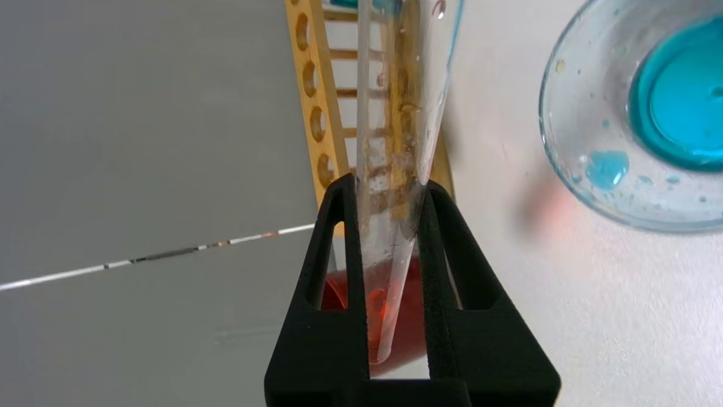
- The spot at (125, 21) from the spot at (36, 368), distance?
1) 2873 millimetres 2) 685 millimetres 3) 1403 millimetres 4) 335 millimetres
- 4
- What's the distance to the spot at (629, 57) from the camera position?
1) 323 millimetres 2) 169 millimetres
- 2
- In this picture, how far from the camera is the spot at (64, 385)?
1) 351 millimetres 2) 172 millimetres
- 1
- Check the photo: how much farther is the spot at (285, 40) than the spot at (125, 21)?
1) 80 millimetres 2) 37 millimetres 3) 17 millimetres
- 1
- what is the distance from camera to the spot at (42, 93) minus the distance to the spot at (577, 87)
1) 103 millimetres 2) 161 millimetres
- 2
